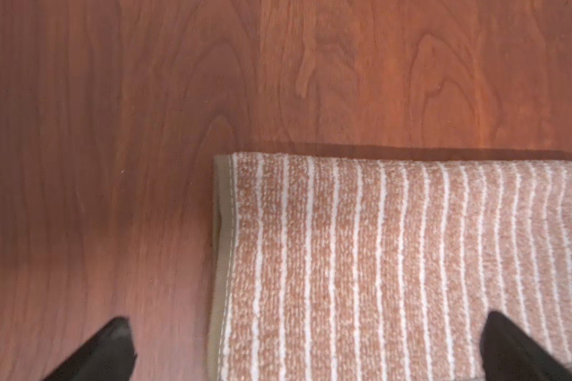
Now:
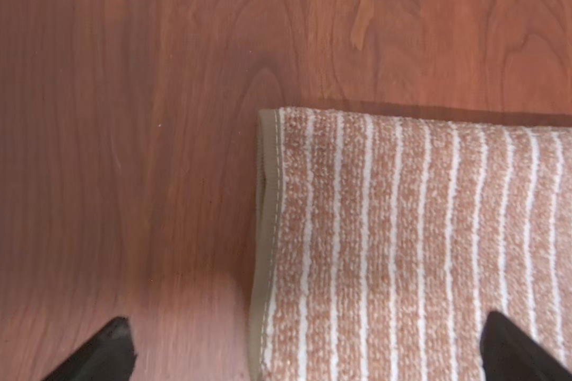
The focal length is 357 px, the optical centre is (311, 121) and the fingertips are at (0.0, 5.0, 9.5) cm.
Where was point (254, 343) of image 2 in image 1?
[212, 364]
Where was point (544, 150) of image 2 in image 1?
[453, 182]
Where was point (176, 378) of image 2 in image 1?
out of view
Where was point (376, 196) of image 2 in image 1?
[317, 227]
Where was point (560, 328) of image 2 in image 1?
[469, 328]
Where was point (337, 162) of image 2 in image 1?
[284, 199]
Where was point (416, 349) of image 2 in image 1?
[352, 356]
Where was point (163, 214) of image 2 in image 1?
[127, 252]
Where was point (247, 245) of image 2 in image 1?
[204, 276]
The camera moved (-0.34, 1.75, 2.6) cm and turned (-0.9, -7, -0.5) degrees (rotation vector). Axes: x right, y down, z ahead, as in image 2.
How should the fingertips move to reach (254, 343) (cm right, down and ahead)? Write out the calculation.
Match in image 1: (212, 364)
Lens distortion: small
Without the rotation = (212, 364) rotated by (0.9, 7, 0.5) degrees = (256, 349)
Disparity in y = 349 - 343 = 6 px, too small to triangulate
Depth by eye ≈ 14.4 cm
Right of the camera ≈ -2.3 cm
Down from the camera ≈ 8.4 cm
Offset = (right, down, depth) - fingertips = (-2.3, 8.4, 14.4) - (0.0, 5.0, 9.5) = (-2.3, 3.4, 4.9) cm
Between the fingers? no
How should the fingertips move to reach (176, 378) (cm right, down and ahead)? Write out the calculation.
Match in image 1: out of view, so can't triangulate
Depth by eye ≈ 14.4 cm
Right of the camera ≈ -5.4 cm
Down from the camera ≈ 9.7 cm
Offset = (right, down, depth) - fingertips = (-5.4, 9.7, 14.4) - (0.0, 5.0, 9.5) = (-5.4, 4.7, 4.9) cm
Between the fingers? no
